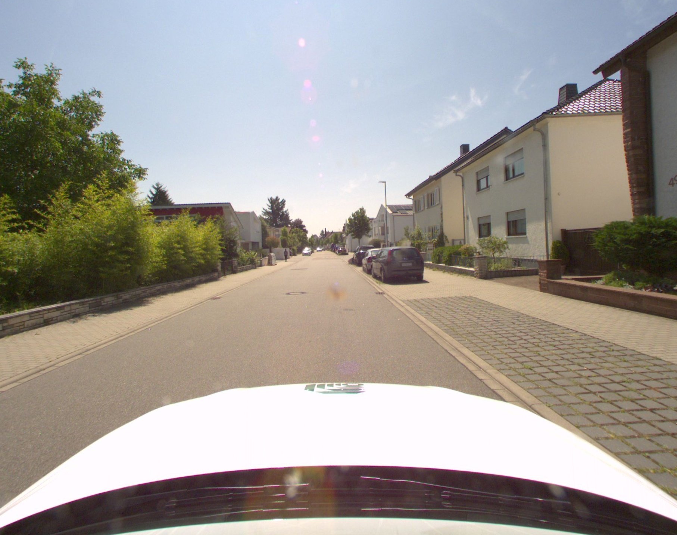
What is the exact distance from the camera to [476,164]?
71.5 feet

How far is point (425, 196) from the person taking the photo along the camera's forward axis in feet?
109

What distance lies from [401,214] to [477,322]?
219ft

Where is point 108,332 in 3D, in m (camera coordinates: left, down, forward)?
(4.78, 1.31, 7.47)

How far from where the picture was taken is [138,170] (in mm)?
19069

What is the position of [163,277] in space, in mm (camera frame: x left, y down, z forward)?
(7218, 383, 14759)

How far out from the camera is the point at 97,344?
6.53m

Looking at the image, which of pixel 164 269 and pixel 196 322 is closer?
pixel 196 322

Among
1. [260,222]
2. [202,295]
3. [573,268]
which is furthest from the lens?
[260,222]

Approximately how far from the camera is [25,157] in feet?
47.1

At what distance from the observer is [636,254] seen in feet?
26.0

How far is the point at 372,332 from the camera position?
6.87m

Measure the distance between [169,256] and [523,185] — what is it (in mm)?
16142

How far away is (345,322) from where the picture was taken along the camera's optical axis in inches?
302

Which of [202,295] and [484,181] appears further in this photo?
[484,181]

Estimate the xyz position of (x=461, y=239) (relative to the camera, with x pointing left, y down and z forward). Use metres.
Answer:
(-9.65, -2.21, 28.69)

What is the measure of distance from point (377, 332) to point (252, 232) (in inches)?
1855

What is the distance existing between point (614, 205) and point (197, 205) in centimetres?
3380

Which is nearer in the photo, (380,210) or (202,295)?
(202,295)

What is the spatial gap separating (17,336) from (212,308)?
4.26 metres

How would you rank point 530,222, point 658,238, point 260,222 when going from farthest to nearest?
point 260,222 → point 530,222 → point 658,238

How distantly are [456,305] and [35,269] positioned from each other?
11.7 metres

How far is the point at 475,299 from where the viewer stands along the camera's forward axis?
10.8m
